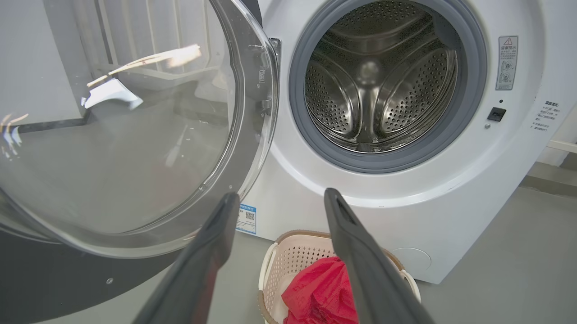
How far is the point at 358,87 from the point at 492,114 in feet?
1.191

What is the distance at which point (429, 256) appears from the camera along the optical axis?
49.3cm

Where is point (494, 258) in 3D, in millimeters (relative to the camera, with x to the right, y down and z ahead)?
(611, 303, 625)

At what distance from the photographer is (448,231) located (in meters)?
0.447

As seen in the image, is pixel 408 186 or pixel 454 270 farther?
pixel 454 270

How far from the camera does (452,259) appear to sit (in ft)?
1.581

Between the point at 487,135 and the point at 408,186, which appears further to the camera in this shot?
the point at 408,186

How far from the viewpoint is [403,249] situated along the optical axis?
1.643ft

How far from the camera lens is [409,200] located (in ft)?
1.450

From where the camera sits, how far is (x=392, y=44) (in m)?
0.567

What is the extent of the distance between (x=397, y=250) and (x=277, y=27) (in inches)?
20.82

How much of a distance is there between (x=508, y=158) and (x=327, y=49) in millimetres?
481

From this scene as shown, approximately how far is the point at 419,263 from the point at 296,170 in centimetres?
36.7

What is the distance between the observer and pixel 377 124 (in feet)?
2.158

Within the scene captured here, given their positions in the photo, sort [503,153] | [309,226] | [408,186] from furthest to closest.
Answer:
1. [309,226]
2. [408,186]
3. [503,153]

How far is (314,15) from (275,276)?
49.3 centimetres

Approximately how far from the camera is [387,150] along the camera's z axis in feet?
1.458

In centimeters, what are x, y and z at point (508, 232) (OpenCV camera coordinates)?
(75.4, 25.9, 72.2)

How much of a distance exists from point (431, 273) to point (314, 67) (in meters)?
0.627

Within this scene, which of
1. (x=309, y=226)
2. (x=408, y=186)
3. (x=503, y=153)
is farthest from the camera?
(x=309, y=226)

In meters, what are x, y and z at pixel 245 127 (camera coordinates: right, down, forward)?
(-0.061, -0.042, 0.314)

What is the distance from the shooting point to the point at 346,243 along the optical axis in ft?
0.251
